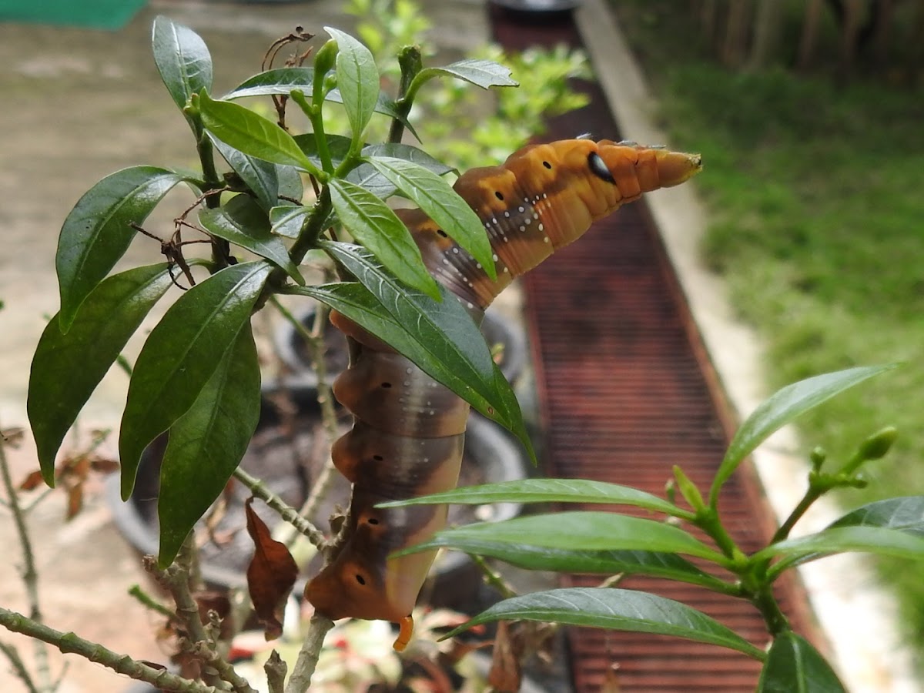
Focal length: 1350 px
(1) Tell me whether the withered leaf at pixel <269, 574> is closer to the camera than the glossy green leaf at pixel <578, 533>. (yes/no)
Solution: no
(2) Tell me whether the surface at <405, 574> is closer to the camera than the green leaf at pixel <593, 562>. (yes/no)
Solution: no
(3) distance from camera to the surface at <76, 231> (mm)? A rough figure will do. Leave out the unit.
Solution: 169
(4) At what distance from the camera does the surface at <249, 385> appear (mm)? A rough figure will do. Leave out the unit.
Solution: 173
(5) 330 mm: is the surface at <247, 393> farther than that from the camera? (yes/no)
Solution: no
